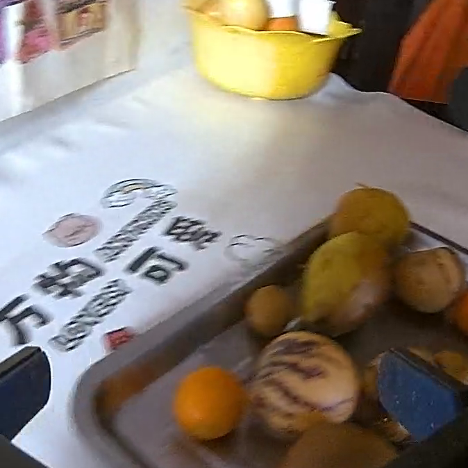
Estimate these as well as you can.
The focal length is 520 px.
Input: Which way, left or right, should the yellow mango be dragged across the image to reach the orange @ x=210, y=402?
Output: left
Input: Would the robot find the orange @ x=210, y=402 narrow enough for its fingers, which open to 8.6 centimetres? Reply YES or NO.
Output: YES
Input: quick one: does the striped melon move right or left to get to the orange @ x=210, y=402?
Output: left
